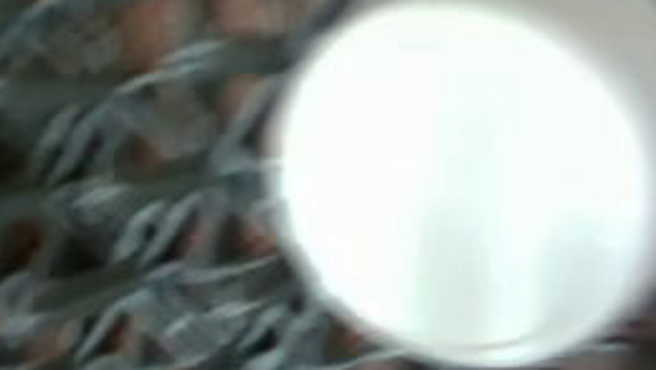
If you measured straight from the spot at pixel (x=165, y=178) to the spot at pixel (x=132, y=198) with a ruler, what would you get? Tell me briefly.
Looks like 17 millimeters.
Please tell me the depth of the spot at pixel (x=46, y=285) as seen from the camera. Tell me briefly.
Roughly 335 millimeters from the viewpoint.
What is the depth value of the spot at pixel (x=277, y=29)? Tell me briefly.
Roughly 303 millimeters from the viewpoint.
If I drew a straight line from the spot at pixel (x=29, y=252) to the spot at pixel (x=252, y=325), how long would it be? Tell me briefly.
The distance is about 99 millimeters.
